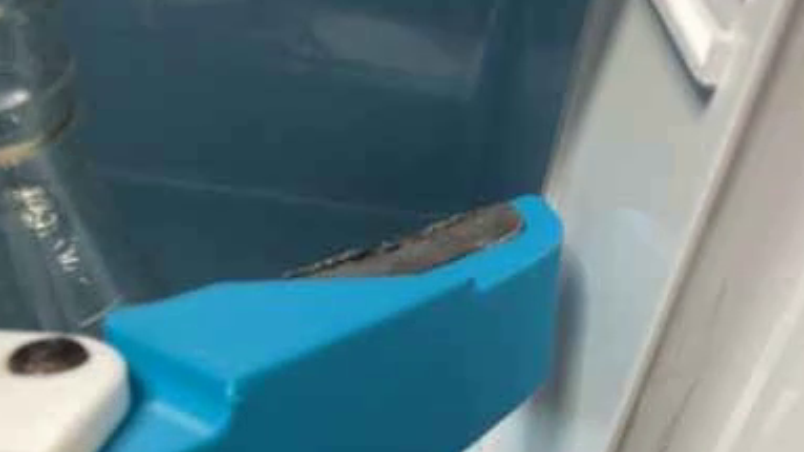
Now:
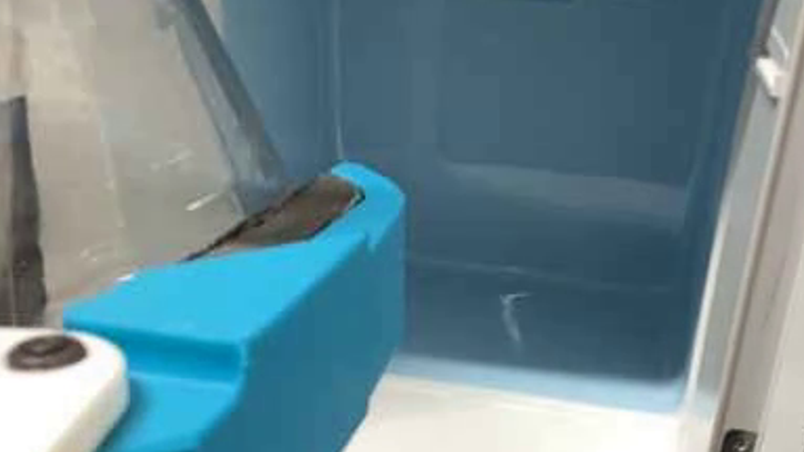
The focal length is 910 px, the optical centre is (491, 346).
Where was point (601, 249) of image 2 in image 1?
[353, 158]
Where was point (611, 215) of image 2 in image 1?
[367, 110]
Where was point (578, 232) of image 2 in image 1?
[318, 133]
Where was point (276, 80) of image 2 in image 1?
out of view
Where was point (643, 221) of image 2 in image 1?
[414, 121]
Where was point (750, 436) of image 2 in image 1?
out of view
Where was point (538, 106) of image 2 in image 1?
out of view
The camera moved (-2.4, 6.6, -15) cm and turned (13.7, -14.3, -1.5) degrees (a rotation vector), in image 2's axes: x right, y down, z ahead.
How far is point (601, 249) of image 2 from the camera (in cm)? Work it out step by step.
In image 1: (353, 158)
Lens distortion: small
Without the rotation = (353, 158) rotated by (-13.7, 14.3, 1.5) degrees = (585, 379)
Shift in y = 379 − 249 = 130 px
Pixels from centre = 379 − 346 = 33 px
Depth = (focal length × move down − pixels from centre × move ahead) / shift = (910 × 6.6 − 33 × (-15)) / 130 = (6006 − (-495)) / 130 = 6501 / 130 = 50.0 cm
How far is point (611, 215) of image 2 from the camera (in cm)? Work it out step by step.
In image 1: (367, 110)
Lens distortion: small
Without the rotation = (367, 110) rotated by (-13.7, 14.3, 1.5) degrees = (600, 334)
Shift in y = 334 − 215 = 119 px
Pixels from centre = 334 − 346 = -12 px
Depth = (focal length × move down − pixels from centre × move ahead) / shift = (910 × 6.6 − (-12) × (-15)) / 119 = (6006 − 180) / 119 = 5826 / 119 = 49.0 cm
